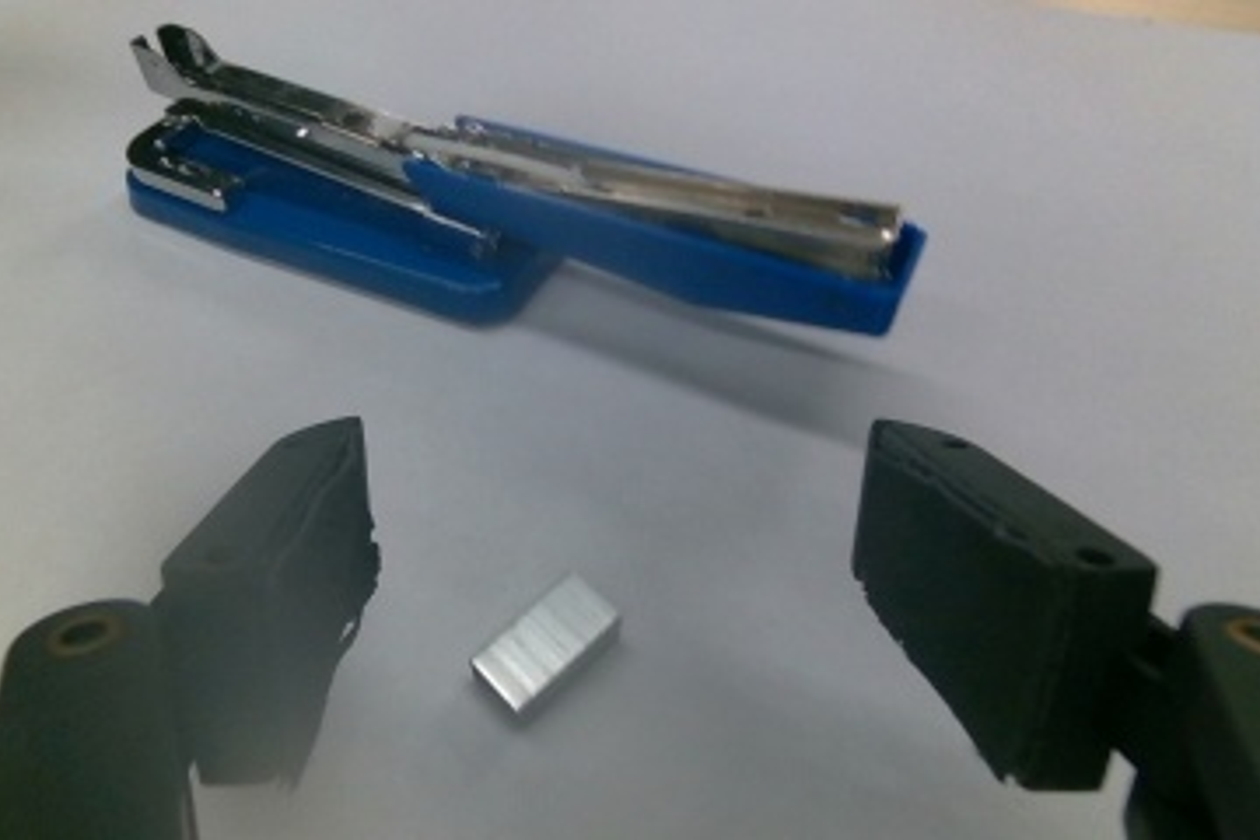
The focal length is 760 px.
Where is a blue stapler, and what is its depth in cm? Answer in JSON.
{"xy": [439, 215], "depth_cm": 18.5}
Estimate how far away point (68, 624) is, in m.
0.07
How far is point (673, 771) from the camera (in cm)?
12.2
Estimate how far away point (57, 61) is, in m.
0.29
